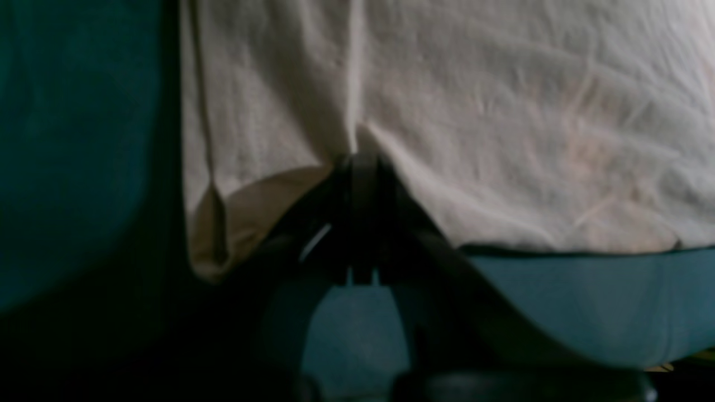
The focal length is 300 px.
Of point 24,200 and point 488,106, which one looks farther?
point 488,106

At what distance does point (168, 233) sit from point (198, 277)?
0.75 inches

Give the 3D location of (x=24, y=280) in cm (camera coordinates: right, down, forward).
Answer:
(-11.0, 2.4, 9.6)

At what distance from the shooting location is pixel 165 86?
0.359 ft

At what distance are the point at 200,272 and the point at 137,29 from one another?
9.0 centimetres

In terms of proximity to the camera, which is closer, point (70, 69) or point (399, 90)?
point (70, 69)

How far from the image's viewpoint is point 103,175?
103 millimetres

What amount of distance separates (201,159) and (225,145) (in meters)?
0.010

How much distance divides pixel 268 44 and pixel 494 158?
4.76 inches

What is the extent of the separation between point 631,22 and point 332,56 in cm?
19.6

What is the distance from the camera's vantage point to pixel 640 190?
0.193 metres

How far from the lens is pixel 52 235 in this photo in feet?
0.323

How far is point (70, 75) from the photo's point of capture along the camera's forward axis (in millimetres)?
102

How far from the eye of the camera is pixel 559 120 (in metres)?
0.173

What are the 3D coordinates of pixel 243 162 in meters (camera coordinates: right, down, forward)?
(-0.046, -0.016, 0.117)

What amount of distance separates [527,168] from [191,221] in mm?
165

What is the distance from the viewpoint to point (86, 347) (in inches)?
3.96

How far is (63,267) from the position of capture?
99 mm

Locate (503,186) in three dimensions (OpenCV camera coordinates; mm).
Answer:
(75, -10, 164)

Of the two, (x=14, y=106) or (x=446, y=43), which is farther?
(x=446, y=43)

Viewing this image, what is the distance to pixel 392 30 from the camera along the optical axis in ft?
0.446
